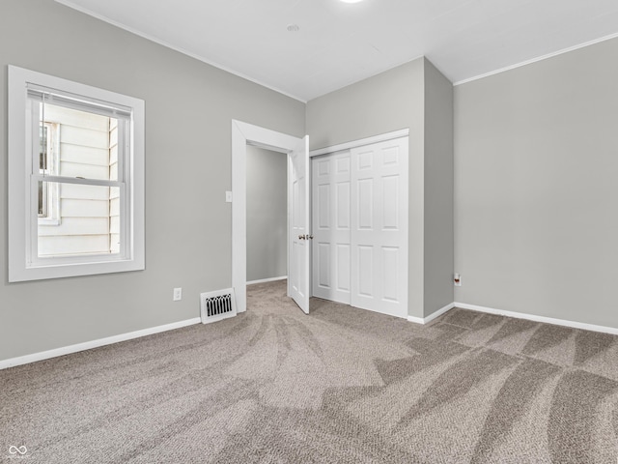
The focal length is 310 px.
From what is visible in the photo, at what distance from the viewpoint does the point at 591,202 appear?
9.72ft

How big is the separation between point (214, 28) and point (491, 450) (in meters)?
3.48

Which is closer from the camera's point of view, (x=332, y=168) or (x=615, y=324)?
(x=615, y=324)

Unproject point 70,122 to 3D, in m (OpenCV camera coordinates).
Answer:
(-1.95, -0.90, 2.55)

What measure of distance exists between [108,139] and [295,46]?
1938 millimetres

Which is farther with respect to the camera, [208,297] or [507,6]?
[208,297]

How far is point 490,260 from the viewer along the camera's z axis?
11.7 ft

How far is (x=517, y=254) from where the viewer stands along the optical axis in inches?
133

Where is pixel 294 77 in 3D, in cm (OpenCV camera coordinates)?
(-18, -180, 365)

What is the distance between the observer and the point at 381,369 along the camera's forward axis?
2.19 meters

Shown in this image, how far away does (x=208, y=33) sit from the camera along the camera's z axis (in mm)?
2795

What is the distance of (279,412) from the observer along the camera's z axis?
168 centimetres

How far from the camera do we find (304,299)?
3.60 meters

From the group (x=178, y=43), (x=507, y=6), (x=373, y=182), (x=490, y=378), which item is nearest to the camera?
(x=490, y=378)

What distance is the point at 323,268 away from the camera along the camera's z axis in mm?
4277

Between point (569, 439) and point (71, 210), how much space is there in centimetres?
355

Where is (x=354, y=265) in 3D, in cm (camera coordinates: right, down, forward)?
(57, 41, 385)

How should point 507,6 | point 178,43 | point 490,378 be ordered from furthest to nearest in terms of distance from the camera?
point 178,43 → point 507,6 → point 490,378

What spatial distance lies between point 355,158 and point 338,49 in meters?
1.19

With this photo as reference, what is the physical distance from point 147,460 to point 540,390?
7.21 ft

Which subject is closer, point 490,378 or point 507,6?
point 490,378

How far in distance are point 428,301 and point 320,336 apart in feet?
4.13

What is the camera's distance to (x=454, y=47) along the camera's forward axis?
3.03 metres
